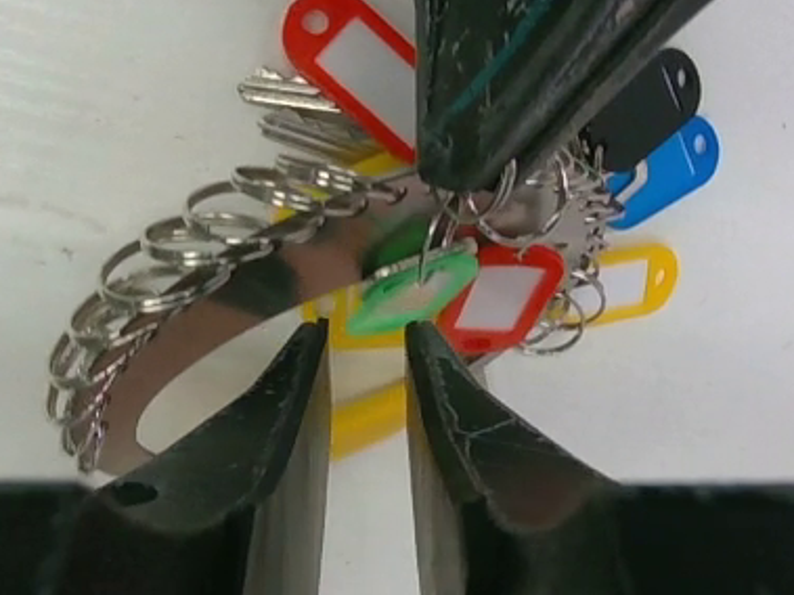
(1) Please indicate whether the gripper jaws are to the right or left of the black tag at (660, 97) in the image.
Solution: left
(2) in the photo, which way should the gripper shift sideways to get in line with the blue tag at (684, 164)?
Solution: right
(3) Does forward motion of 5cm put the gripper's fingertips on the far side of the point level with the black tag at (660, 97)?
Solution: no
